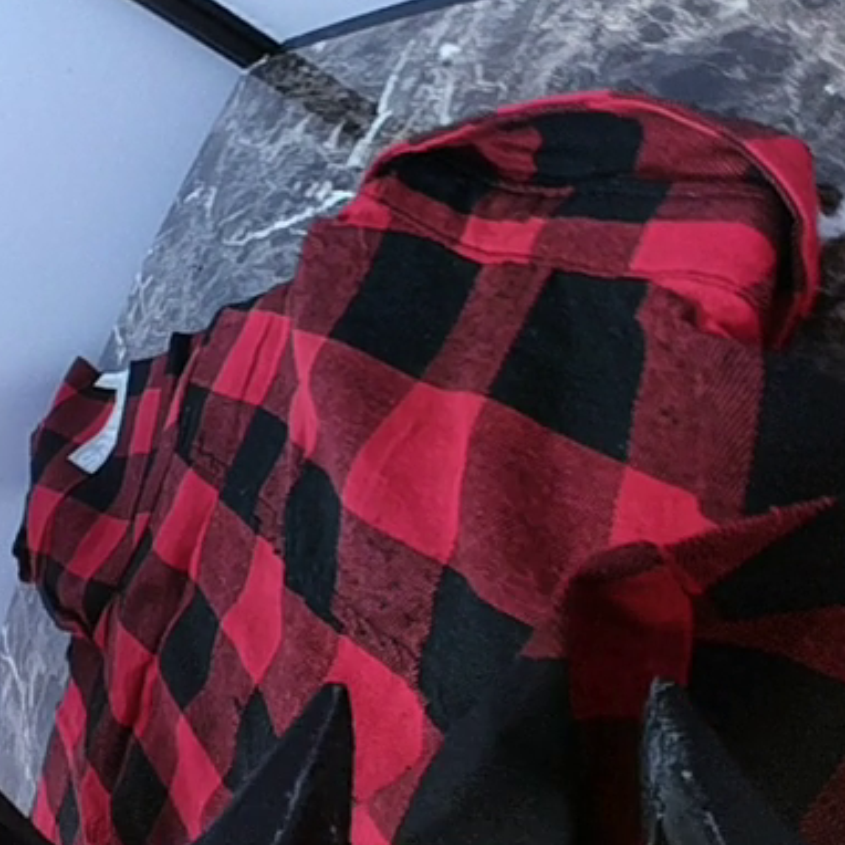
### Is the cloth at (498,474) less than 1.6 in away from the gripper tips or not?
[A] No
[B] Yes
A

